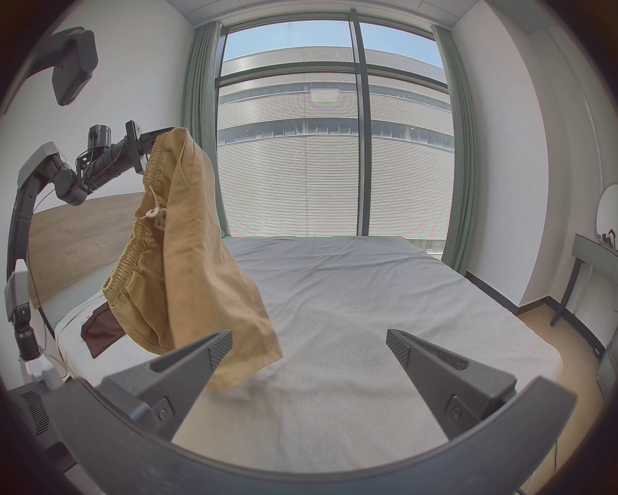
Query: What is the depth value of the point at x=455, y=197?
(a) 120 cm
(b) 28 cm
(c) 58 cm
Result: a
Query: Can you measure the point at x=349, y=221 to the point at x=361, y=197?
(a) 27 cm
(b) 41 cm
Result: a
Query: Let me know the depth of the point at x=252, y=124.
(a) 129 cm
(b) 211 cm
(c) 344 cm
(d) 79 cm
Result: a
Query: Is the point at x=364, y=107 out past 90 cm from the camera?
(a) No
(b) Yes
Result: b
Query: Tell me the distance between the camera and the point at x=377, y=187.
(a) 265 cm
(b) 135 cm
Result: b
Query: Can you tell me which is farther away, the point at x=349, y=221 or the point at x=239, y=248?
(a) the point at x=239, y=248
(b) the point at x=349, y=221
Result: b
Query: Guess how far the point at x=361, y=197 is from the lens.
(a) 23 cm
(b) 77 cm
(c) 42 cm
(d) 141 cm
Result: d
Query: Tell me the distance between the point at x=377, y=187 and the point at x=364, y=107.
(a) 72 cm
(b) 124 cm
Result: a
